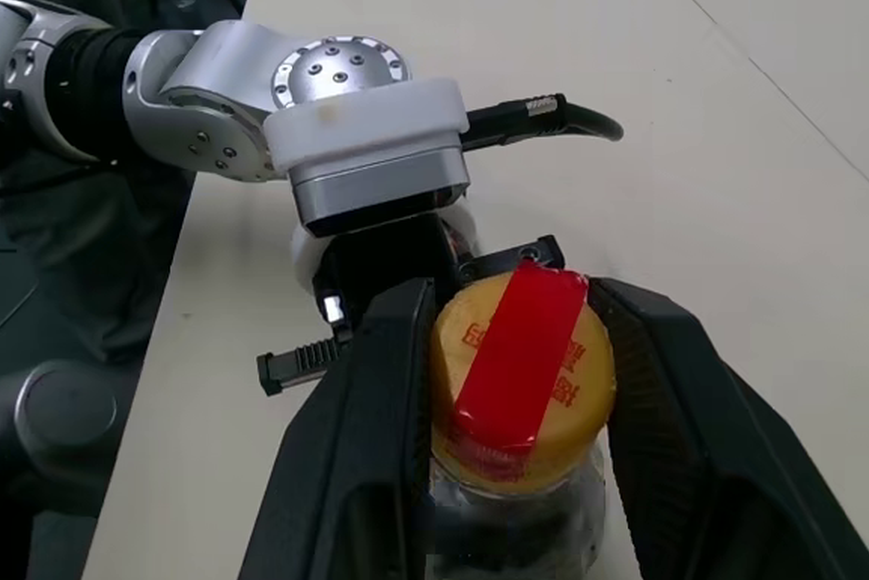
[INFO] the red label strip actual length: 2.6 cm
[INFO] viewer distance to the red label strip: 7.9 cm
[INFO] the red label strip width (real): 1.1 cm
